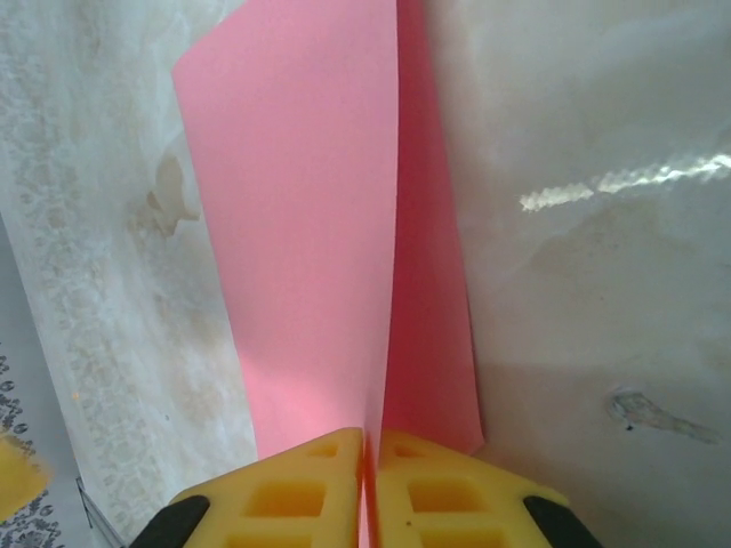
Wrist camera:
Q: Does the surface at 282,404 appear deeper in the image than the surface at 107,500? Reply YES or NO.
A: NO.
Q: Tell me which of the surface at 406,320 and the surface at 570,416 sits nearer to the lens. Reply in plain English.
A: Between the surface at 406,320 and the surface at 570,416, the one more in the foreground is the surface at 570,416.
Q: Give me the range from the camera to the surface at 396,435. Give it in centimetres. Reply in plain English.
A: From the lens, the surface at 396,435 is about 8.4 centimetres away.
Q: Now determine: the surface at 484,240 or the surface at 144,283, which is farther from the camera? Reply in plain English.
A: Comparing the surface at 144,283 and the surface at 484,240, the more distant object is the surface at 144,283.
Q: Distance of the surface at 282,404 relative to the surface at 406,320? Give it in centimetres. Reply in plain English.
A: The distance from the surface at 406,320 to the surface at 282,404 is 6.4 centimetres.
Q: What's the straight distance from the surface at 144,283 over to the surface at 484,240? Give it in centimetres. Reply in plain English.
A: In the real scene, the surface at 144,283 and the surface at 484,240 are separated by 18.1 centimetres, point to point.
